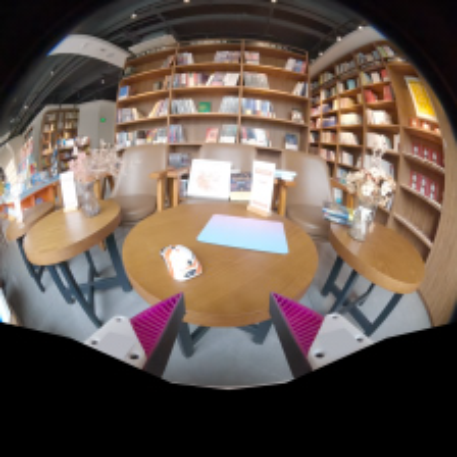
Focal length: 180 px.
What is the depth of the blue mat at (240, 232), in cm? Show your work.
Real size ≈ 25.6 cm
Edges: (205, 228), (284, 238)
Apparent size = √((284 − 205)² + (238 − 228)²) = 80 px
Distance from the camera = focal length × real size ÷ apparent size = 180 × 25.6 ÷ 80 = 57.6 cm
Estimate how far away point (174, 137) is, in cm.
194.4
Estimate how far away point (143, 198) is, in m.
1.150
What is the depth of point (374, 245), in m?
0.530
